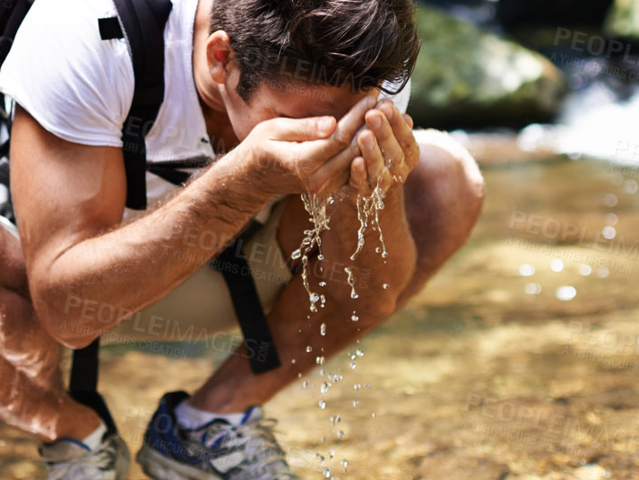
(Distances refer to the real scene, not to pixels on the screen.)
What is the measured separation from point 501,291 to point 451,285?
7.2 inches

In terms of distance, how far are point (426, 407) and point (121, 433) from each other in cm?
78

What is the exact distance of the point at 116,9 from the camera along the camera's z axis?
1870 mm

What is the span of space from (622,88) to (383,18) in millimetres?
7146

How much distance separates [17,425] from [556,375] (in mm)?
1545

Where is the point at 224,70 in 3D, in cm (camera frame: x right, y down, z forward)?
(-16, -29, 186)

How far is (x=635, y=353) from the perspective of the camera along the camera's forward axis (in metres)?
3.25

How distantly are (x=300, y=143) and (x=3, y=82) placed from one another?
543 mm

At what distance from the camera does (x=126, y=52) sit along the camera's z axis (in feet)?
6.15

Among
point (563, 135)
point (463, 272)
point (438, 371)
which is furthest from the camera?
point (563, 135)

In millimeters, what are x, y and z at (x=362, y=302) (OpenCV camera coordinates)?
(85, 125, 2291)

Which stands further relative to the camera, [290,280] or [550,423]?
[550,423]

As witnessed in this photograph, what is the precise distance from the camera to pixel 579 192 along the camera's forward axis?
5.61m

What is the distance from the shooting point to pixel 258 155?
171cm

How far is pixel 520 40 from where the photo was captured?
405 inches

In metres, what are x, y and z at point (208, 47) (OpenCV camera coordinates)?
(-0.19, -0.33, 1.86)

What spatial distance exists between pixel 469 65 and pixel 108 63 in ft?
20.9

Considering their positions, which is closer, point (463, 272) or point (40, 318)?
point (40, 318)

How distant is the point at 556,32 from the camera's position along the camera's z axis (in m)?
10.2

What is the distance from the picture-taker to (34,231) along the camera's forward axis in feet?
6.17

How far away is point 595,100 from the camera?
8487mm

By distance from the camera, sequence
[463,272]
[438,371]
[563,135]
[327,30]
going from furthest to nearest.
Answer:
[563,135] → [463,272] → [438,371] → [327,30]

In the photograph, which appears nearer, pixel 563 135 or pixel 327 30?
pixel 327 30
